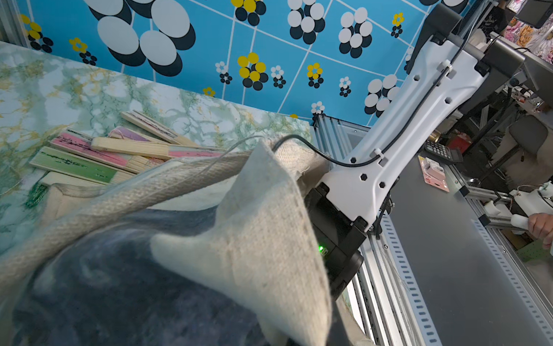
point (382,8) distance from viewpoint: 580 millimetres.
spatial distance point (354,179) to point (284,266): 176 millimetres.
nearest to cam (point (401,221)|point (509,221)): Point (401,221).
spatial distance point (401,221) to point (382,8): 499 millimetres.
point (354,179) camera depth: 233 millimetres.
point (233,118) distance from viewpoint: 665 millimetres.
